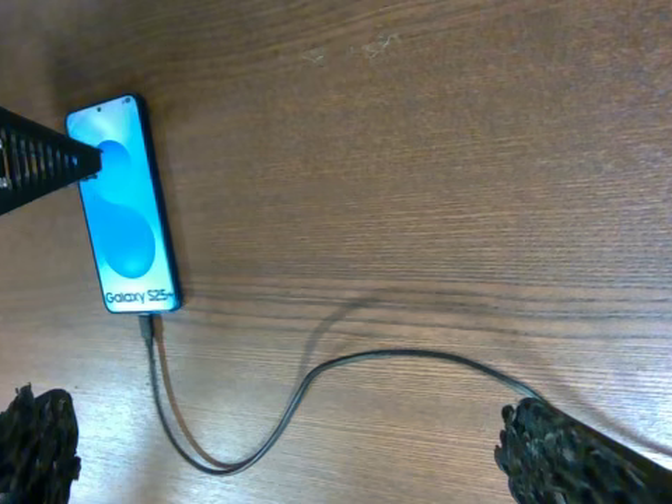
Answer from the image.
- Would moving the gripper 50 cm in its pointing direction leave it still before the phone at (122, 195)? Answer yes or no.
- No
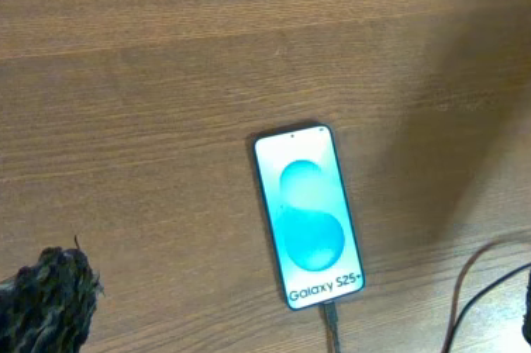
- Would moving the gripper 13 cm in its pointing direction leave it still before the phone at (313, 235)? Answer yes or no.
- Yes
